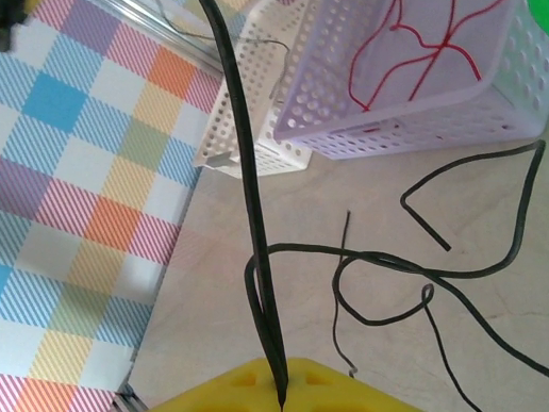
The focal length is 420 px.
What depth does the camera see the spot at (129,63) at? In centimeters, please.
Its depth is about 86.4 centimeters.

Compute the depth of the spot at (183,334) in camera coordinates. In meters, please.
The spot at (183,334) sits about 0.645 meters away.

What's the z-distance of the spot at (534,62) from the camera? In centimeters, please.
It's roughly 27.7 centimeters from the lens.

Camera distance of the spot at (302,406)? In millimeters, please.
Its depth is about 69 millimeters.

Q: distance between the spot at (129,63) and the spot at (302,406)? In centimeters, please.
91.0 centimeters or so.

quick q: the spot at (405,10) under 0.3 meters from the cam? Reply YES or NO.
NO

